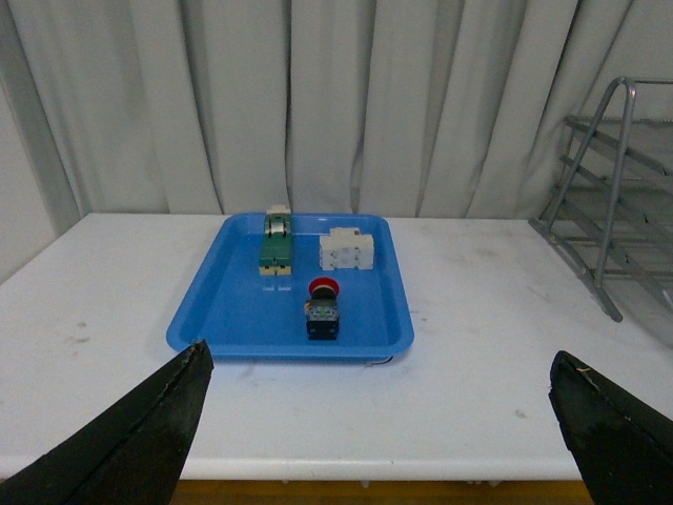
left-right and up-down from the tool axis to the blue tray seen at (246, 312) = 121 mm to the left and 255 mm down
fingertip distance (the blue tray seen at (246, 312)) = 447 mm
